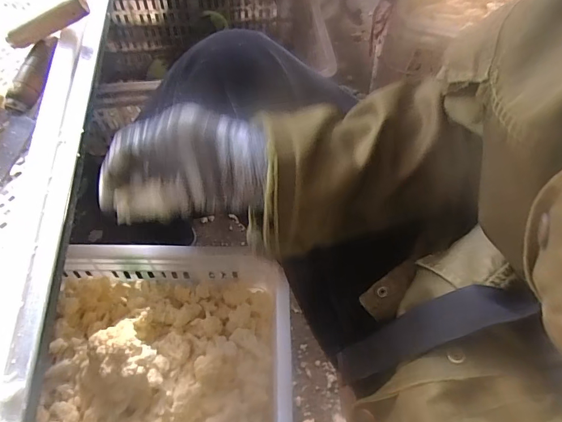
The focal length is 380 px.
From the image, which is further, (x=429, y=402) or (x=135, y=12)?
(x=135, y=12)

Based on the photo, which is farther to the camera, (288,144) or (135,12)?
(135,12)

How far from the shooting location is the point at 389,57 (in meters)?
0.922

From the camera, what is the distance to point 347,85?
3.561ft

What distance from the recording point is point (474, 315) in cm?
25.3

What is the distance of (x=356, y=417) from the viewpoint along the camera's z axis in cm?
32.3

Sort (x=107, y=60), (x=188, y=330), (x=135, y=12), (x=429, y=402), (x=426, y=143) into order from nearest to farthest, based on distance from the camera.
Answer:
(x=429, y=402) < (x=426, y=143) < (x=188, y=330) < (x=135, y=12) < (x=107, y=60)

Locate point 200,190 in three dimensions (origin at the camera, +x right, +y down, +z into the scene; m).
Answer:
(-0.058, -0.015, 0.273)

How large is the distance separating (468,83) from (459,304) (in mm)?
163

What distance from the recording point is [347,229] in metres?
0.338

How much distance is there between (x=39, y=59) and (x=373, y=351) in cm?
46.5

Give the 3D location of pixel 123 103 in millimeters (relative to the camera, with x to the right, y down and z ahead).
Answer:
(-283, -194, 681)

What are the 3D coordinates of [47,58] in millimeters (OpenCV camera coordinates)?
(-268, -176, 433)

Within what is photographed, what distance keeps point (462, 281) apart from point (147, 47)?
96.8 centimetres

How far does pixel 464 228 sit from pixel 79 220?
0.757 m

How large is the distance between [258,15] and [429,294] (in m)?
0.874

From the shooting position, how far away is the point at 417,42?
83.3 cm

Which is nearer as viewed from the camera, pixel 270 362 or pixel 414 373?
pixel 414 373

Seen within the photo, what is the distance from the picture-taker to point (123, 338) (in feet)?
1.464

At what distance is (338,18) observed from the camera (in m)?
1.221

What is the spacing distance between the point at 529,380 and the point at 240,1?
92.3cm

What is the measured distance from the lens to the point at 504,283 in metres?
0.260

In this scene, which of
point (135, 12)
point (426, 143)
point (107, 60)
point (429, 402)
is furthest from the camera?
point (107, 60)
